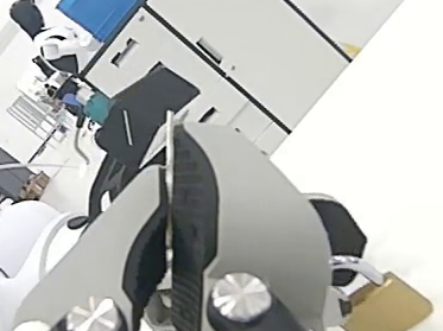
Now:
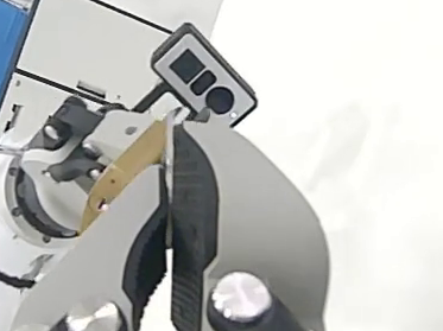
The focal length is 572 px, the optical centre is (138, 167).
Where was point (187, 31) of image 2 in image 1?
moved
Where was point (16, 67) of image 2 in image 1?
[145, 2]
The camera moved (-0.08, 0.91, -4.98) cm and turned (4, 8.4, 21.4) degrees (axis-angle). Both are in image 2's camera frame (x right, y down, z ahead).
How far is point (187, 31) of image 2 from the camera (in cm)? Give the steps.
In image 1: it moved, so can't triangulate
Depth ≈ 33.9 cm
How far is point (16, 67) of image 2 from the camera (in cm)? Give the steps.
In image 1: (145, 2)
Lens distortion: small
Corrected for the turn = (145, 2) rotated by (-4, -8.4, -21.4) degrees = (10, 66)
Shift in x = 10 − 16 = -6 px, too small to triangulate
Depth ≈ 204.8 cm
